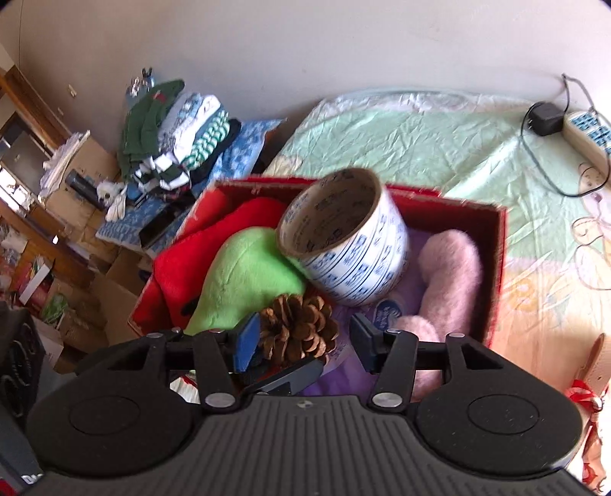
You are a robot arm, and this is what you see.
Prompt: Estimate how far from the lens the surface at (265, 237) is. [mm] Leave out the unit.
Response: 203

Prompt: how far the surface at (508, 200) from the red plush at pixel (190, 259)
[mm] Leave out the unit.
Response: 365

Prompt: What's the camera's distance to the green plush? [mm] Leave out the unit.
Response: 187

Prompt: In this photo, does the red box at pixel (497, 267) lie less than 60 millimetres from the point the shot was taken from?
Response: nope

